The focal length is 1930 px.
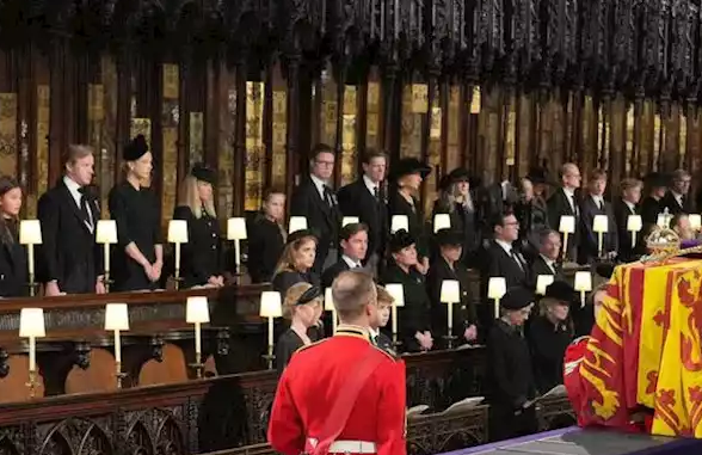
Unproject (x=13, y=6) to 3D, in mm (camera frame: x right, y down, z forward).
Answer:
(-2577, -1685, 14877)

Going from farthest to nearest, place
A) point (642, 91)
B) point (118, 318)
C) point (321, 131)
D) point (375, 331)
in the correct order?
point (642, 91) > point (321, 131) > point (118, 318) > point (375, 331)

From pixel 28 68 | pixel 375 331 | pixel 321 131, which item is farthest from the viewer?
pixel 321 131

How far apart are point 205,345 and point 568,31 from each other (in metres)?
9.17

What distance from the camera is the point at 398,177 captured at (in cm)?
1694

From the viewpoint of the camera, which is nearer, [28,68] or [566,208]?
[28,68]

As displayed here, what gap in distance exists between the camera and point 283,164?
58.6 ft

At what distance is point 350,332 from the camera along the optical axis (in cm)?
750

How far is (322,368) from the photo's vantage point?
753 centimetres

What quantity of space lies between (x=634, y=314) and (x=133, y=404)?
102 inches

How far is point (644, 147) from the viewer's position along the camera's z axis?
23.8m

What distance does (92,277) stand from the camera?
1330cm

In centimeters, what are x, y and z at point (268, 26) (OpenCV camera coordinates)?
(-70, -168, 1633)

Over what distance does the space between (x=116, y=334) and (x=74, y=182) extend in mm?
2880

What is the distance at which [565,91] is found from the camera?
22.0 m

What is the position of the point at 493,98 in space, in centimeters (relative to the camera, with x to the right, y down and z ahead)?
(152, -137, 2065)

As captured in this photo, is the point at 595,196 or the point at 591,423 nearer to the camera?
the point at 591,423

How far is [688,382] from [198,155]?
8634 mm

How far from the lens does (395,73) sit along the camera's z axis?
1891 centimetres

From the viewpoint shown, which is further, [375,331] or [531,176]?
[531,176]

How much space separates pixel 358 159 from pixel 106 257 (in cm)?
579

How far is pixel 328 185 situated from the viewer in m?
15.5

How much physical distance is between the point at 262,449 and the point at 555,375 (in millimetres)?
3991
